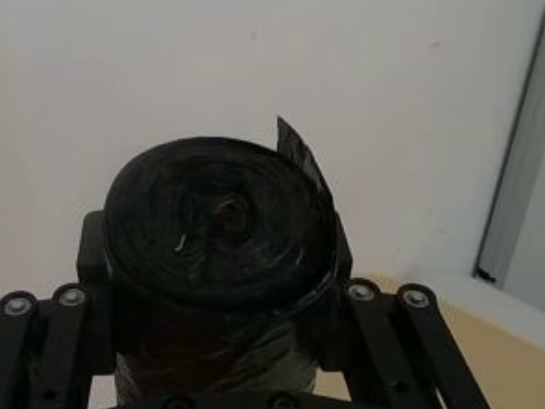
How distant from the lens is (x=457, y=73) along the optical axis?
576mm

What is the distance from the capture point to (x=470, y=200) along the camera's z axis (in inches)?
28.96

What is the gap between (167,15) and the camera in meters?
0.31

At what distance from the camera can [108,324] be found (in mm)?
161

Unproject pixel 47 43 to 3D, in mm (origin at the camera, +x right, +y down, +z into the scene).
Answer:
(-85, -61, 266)

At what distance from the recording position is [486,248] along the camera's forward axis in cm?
81.1

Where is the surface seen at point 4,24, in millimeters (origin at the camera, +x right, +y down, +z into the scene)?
(-95, -64, 248)

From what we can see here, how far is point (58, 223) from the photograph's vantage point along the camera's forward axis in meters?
0.32

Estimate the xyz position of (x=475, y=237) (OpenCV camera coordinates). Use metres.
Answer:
(0.215, 0.034, 0.807)

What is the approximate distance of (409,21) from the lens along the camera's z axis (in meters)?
0.48

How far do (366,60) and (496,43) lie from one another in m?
0.21

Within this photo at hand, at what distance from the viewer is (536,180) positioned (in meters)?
0.74

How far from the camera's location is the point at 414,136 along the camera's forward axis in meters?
0.57

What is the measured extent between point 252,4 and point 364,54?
0.410 ft

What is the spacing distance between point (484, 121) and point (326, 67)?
0.964ft
